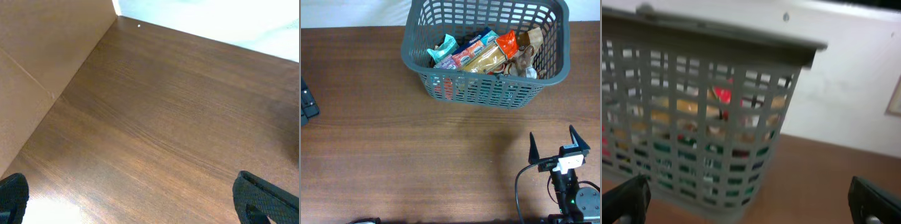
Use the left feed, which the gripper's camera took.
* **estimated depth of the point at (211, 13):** 0.62 m
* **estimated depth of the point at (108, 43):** 0.76 m
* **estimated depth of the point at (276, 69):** 0.63 m
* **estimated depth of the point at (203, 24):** 0.67 m
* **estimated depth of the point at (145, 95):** 0.65 m
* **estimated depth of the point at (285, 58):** 0.64 m
